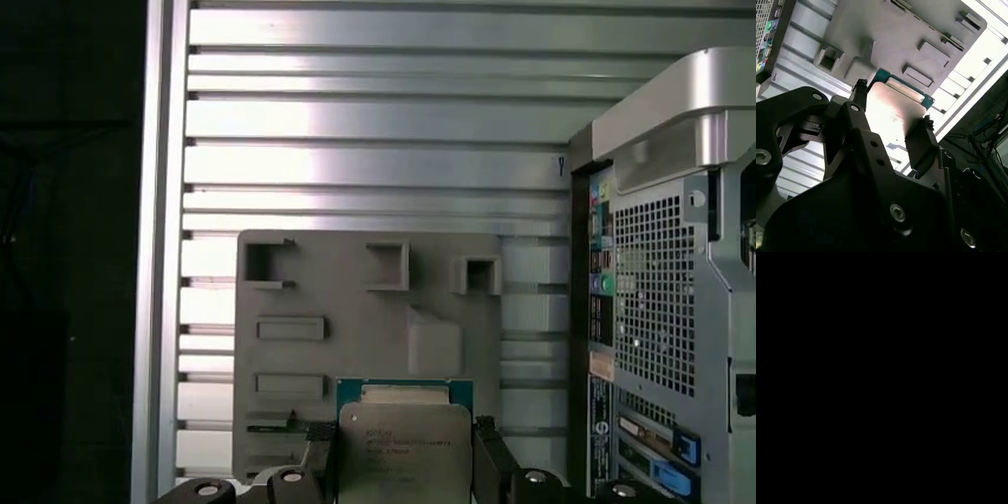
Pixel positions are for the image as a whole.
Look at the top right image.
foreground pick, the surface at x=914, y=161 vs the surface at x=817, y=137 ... surface at x=817, y=137
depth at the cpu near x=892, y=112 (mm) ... 143
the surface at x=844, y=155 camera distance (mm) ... 90
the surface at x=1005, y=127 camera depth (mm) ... 1175
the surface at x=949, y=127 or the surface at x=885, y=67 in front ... surface at x=885, y=67
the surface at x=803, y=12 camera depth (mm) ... 320
